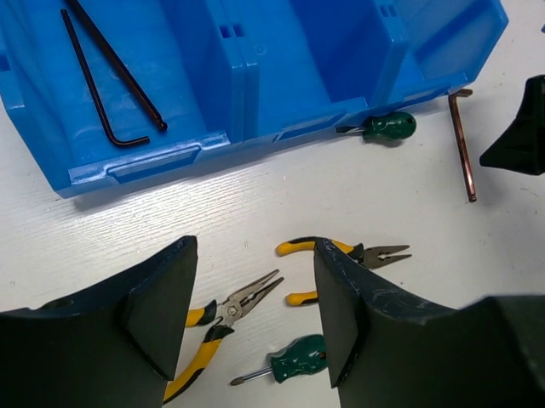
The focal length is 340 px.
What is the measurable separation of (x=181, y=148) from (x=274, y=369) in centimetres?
21.1

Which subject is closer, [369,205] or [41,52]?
[41,52]

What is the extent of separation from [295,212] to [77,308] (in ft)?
0.97

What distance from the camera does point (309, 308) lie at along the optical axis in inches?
13.46

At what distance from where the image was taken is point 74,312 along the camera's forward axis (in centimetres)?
6.6

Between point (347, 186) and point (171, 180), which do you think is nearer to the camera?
point (171, 180)

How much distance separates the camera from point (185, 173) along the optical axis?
326mm

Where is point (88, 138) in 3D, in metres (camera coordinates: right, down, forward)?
(-0.161, -0.063, 0.302)

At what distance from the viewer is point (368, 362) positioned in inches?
2.81

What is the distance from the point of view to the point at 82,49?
1.030 feet

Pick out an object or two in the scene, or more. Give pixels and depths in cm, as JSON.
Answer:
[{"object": "green screwdriver", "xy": [294, 357], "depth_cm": 30.5}, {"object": "blue tray", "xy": [136, 161], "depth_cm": 26.1}]

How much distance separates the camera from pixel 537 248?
461 millimetres

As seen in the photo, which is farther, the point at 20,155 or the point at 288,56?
the point at 288,56

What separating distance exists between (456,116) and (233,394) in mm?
435

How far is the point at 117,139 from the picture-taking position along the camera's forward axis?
0.31 meters

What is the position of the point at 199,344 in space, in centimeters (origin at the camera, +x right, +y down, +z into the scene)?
(-6.0, 12.5, 30.3)

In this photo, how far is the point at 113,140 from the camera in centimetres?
30.4

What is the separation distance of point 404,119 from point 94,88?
328mm
